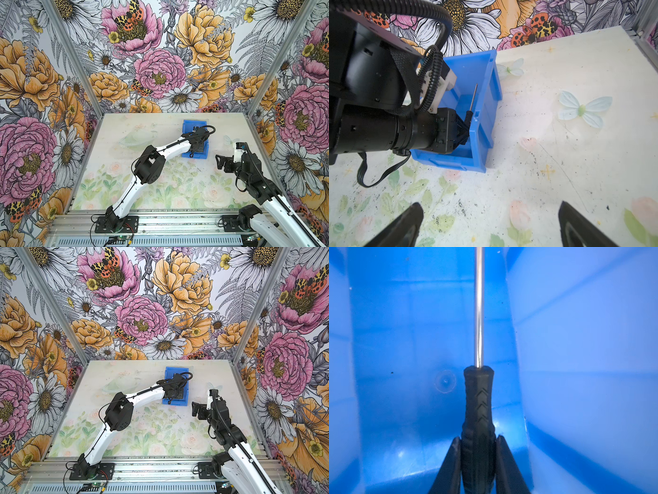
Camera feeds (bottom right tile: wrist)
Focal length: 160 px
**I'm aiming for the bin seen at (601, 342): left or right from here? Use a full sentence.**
In the photo, the bin seen at (601, 342) is found to the right of the gripper.

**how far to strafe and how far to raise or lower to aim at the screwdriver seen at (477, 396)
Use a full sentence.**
To center the screwdriver seen at (477, 396) on the tool axis, the gripper moves 0.0 centimeters to the left and 3.6 centimeters up.

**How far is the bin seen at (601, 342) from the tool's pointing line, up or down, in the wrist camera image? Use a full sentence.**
The TCP, moving up or down in the tool frame to center on the bin seen at (601, 342), needs to go 6.3 centimeters up.

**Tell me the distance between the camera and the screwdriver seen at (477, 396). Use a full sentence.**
From where the picture was taken, the screwdriver seen at (477, 396) is about 7.9 centimeters away.

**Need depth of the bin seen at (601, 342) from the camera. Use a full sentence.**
The camera depth at the bin seen at (601, 342) is 6.4 centimeters.

